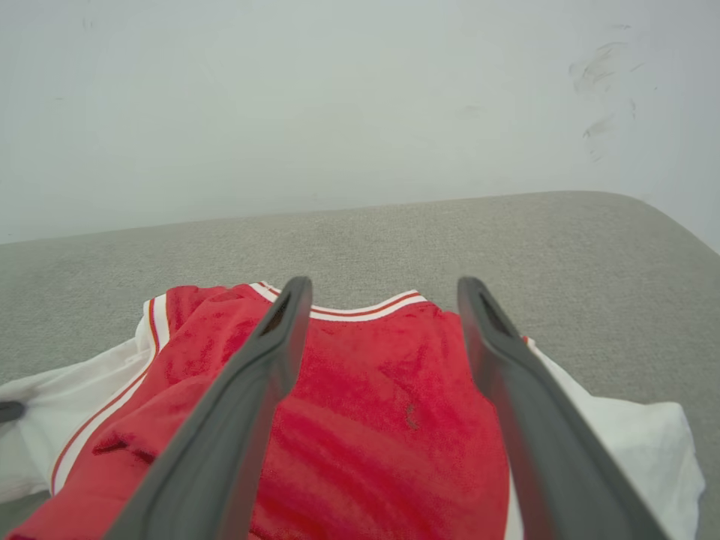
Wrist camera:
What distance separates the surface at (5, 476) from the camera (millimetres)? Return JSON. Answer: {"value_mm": 215}
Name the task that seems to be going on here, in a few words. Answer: Handling or folding a garment
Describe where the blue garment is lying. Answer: The garment is not blue but red with white parts, and it is lying on a grey surface.
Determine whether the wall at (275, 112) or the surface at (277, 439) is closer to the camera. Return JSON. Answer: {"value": "surface at (277, 439)"}
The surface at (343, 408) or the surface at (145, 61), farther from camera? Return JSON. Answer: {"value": "surface at (145, 61)"}
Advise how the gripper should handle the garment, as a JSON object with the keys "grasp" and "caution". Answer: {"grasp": "pinch a single edge of the fabric between the fingers", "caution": "lift slowly so the cloth does not bunch up or snag"}
